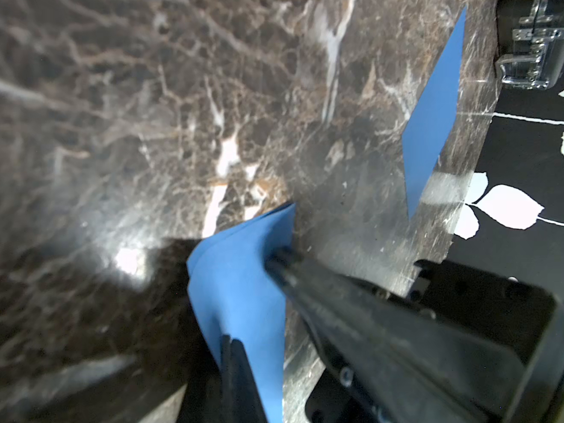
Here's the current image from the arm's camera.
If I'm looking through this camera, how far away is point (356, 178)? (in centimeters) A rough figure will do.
That's 16 centimeters.

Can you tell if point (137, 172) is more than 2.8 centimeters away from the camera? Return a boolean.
True

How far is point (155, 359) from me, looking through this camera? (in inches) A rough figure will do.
3 inches, roughly.

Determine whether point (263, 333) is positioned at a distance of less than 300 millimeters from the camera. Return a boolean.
True

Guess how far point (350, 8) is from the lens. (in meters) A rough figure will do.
It's roughly 0.11 meters from the lens.

